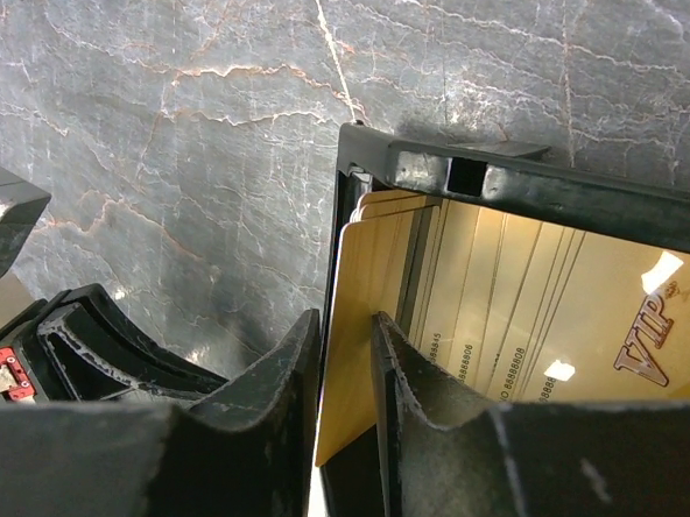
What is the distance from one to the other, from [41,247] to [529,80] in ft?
1.09

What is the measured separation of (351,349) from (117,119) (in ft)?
0.66

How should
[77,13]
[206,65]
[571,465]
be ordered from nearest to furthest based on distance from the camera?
[571,465] < [206,65] < [77,13]

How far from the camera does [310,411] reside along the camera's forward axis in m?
0.10

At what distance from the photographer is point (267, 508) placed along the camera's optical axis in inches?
2.44

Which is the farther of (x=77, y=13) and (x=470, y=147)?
(x=77, y=13)

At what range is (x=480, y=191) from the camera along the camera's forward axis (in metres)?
0.09

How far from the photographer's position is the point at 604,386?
0.486 ft

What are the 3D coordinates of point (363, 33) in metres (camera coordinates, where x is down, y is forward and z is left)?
(-0.085, 0.173, -0.007)

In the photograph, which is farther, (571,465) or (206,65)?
(206,65)

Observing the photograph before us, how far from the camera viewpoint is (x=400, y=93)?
171mm

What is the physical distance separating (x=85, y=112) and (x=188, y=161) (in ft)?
0.28

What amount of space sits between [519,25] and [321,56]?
0.248 ft

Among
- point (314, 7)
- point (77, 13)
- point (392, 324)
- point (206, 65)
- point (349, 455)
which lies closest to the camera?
point (392, 324)

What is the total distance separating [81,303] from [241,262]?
0.07 metres

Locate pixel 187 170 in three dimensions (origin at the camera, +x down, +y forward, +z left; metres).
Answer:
(-0.045, 0.235, 0.081)

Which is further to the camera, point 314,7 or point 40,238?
point 40,238

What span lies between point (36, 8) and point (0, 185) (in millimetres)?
163

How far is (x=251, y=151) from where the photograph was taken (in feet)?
0.70

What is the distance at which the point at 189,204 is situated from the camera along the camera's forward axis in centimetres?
24.0

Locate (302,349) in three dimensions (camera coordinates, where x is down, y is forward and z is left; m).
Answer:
(0.021, 0.106, 0.010)

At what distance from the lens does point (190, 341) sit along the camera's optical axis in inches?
10.54

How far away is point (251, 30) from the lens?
197 millimetres
